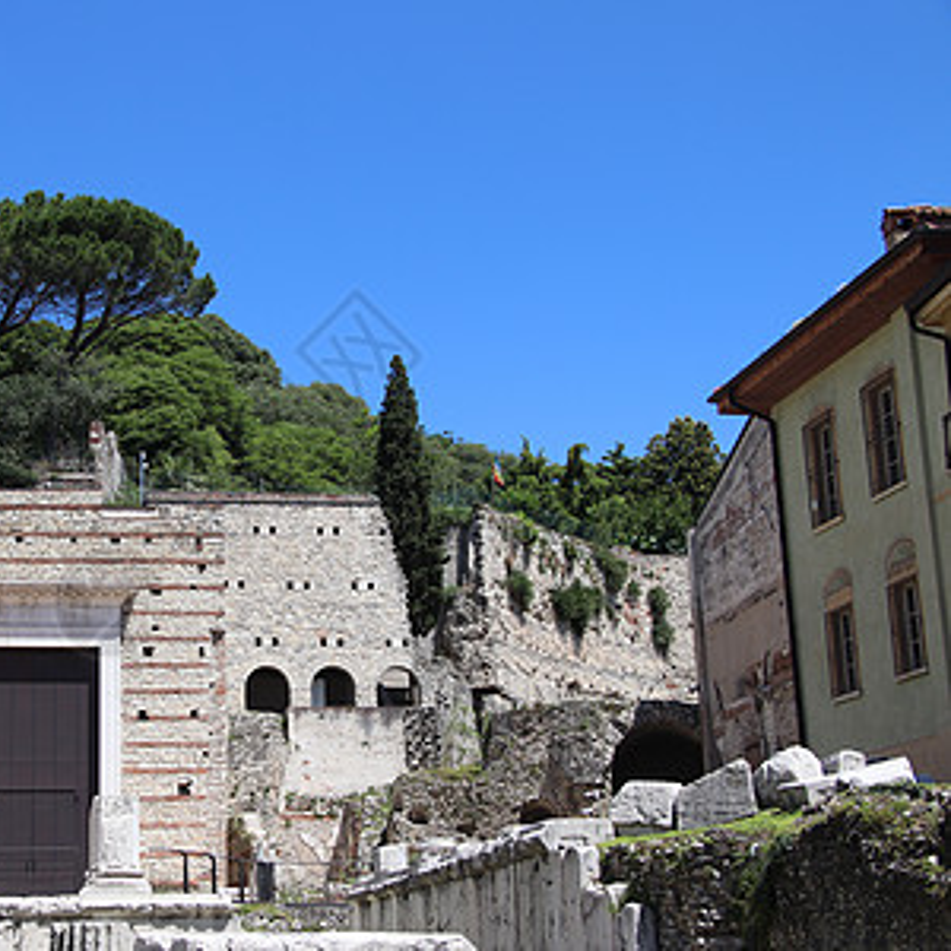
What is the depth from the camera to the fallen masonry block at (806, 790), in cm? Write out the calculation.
Edges: (778, 799), (835, 786)
Physical size parallel to the image plane ~ 34.3 cm
Size in pixels = sqrt((835 - 778)**2 + (799 - 786)**2) = 58 px
Focal length ~ 1830 px
Distance = focal length * physical size / size in pixels = 1830 * 34.3 / 58 = 1082.2 cm
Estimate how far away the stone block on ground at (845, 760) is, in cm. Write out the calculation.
Edges: (823, 769), (866, 756)
Physical size parallel to the image plane ~ 29.0 cm
Size in pixels = sqrt((866 - 823)**2 + (769 - 756)**2) = 45 px
Distance = focal length * physical size / size in pixels = 1830 * 29.0 / 45 = 1179.3 cm
